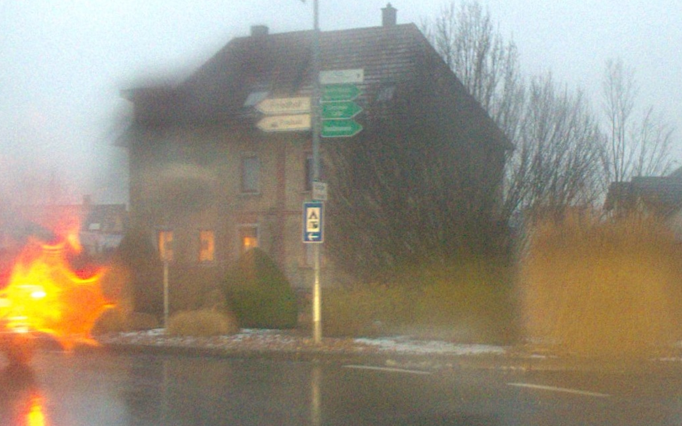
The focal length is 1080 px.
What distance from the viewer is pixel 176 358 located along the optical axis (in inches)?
693

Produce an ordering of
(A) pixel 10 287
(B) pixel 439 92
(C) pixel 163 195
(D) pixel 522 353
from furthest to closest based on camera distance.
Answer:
(B) pixel 439 92 → (C) pixel 163 195 → (D) pixel 522 353 → (A) pixel 10 287

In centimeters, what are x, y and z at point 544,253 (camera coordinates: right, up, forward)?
(314, -59, 1645)

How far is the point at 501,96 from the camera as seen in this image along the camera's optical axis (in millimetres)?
24155

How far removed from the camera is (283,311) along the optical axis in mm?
24713

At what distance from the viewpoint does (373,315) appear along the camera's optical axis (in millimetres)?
19970

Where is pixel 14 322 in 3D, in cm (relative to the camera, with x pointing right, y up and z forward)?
(-429, -138, 1435)

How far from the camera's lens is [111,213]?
21700 millimetres

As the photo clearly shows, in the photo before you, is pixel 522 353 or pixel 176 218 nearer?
pixel 522 353

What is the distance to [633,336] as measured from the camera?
16.0 metres

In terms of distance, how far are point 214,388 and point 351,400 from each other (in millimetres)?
2500

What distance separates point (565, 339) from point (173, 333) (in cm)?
707

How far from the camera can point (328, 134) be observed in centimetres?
1775

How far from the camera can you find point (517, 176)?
74.0ft

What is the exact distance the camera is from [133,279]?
2315cm

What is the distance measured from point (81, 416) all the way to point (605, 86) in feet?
45.9

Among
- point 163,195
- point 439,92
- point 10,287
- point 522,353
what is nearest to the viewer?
point 10,287

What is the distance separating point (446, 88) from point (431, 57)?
46.4 inches

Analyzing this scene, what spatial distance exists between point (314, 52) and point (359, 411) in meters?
8.47

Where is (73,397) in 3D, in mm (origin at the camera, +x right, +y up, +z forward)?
(-5236, -3445, 21270)

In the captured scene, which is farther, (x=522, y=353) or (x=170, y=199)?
(x=170, y=199)

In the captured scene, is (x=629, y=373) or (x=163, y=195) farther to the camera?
(x=163, y=195)

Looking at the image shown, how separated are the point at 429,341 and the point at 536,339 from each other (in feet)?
5.88
